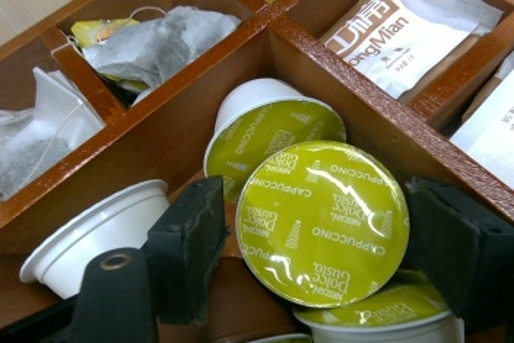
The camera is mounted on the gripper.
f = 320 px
The yellow-green foil lid at pixel x=323, y=210 — how wide is it in reality, in inches? No need to be exact. Use a full sentence. Measured across, the yellow-green foil lid at pixel x=323, y=210 comes to 2 inches.
The yellow-green foil lid at pixel x=323, y=210 is how far from the camera, in inches? No need to be exact. Use a full sentence. By my estimate, the yellow-green foil lid at pixel x=323, y=210 is 4 inches from the camera.
